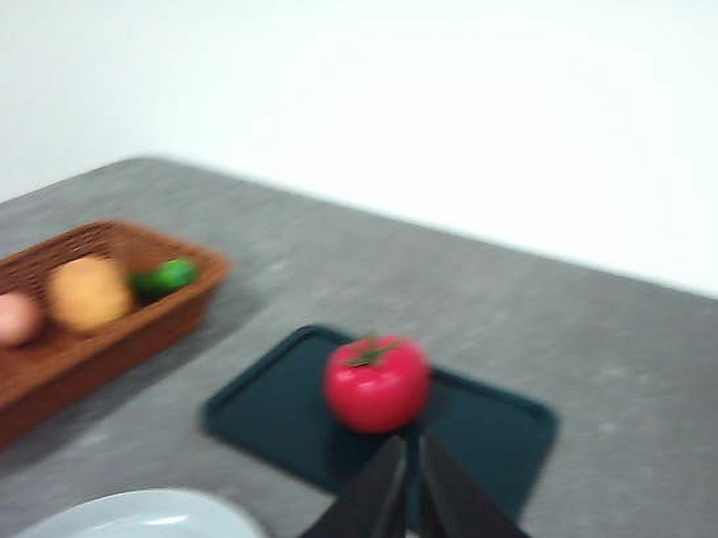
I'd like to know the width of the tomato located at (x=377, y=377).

3.2 inches

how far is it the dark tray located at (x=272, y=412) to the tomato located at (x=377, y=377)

4.2 inches

